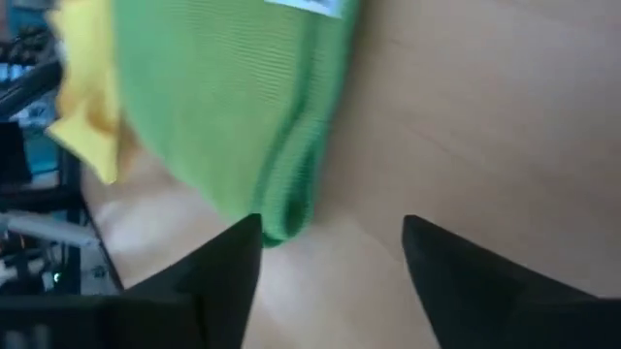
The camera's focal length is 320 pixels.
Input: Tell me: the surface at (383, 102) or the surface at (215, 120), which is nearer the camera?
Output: surface at (383, 102)
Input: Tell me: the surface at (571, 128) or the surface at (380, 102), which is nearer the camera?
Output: surface at (571, 128)
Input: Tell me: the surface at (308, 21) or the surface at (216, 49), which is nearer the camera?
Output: surface at (308, 21)
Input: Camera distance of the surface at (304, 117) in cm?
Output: 13.8
